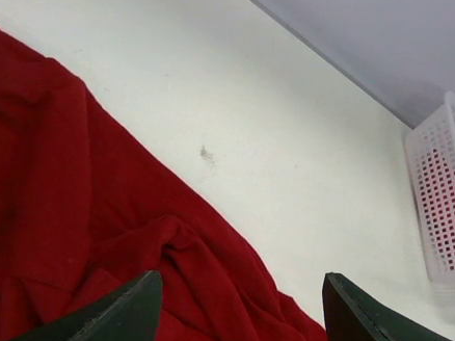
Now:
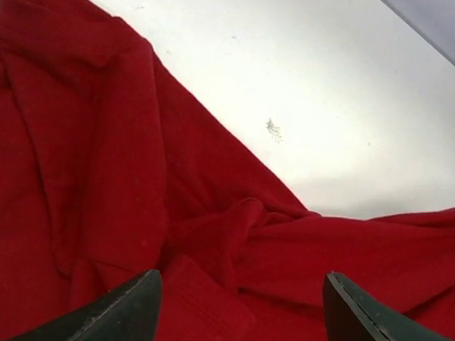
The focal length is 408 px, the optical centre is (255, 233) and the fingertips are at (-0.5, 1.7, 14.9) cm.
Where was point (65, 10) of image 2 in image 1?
[0, 52]
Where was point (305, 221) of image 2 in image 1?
[221, 235]
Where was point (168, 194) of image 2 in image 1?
[93, 216]
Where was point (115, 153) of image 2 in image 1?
[48, 180]
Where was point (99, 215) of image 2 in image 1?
[30, 237]
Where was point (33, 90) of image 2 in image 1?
out of view
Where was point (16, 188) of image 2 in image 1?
out of view
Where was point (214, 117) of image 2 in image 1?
[147, 148]
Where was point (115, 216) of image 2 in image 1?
[47, 237]
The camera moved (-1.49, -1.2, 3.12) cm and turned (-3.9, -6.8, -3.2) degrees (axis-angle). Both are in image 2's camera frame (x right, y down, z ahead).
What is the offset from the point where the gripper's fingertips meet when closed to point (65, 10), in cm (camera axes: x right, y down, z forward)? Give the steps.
Same point in image 1: (0, 52)
Lens distortion: small
With the camera's turn undone = (0, 52) rotated by (3.9, 6.8, 3.2) degrees = (67, 18)
Disparity in y = 18 − 10 = 8 px, too small to triangulate
Estimated depth ≈ 24.9 cm
Right of the camera ≈ -11.8 cm
Down from the camera ≈ -13.8 cm
From the fingertips = (right, down, depth) − fingertips = (-11.8, -13.8, 24.9) − (-0.5, 1.7, 14.9) = (-11.3, -15.5, 10.0) cm
Would the fingertips close on that exact spot? no
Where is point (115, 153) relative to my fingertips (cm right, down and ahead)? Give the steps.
Same point in image 1: (48, 180)
Lens distortion: small
With the camera's turn undone = (48, 180) rotated by (3.9, 6.8, 3.2) degrees = (107, 145)
Disparity in x = 107 − 115 = -8 px, too small to triangulate
Estimated depth ≈ 26.2 cm
Right of the camera = (x − centre x) × depth / focal length = (115 − 255) × 26.2 / 408 = -9.0 cm
Down from the camera = (y − centre y) × depth / focal length = (153 − 233) × 26.2 / 408 = -5.1 cm
From the fingertips = (right, down, depth) − fingertips = (-9.0, -5.1, 26.2) − (-0.5, 1.7, 14.9) = (-8.5, -6.8, 11.3) cm
Would the fingertips close on that exact spot? no
